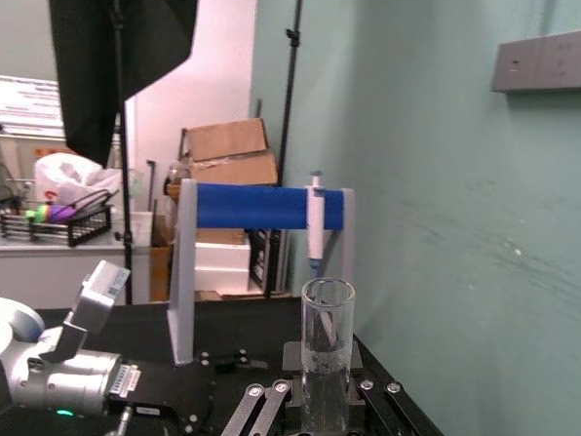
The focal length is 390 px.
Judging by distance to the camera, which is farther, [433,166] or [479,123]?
[433,166]

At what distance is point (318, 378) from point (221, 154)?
1730 millimetres

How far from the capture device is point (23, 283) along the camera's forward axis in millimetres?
1162

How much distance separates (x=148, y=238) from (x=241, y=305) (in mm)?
669

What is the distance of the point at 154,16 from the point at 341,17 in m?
0.665

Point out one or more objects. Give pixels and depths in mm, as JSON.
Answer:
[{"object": "tube", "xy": [328, 359], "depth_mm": 139}]

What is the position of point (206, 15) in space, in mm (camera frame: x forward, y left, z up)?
(2486, 547, 1318)

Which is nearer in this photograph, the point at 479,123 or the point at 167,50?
the point at 479,123

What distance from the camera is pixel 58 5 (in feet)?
3.079

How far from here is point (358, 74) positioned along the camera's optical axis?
1.273 m

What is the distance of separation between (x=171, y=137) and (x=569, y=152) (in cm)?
240.5

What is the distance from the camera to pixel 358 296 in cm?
125.9

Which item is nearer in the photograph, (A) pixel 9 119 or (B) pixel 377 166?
(B) pixel 377 166

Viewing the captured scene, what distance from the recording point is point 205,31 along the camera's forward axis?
250.8cm

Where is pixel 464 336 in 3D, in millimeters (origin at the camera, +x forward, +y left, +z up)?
(828, -381, -261)

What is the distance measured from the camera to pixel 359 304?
125.2cm

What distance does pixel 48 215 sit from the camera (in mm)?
1271

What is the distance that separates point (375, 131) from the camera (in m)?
1.167
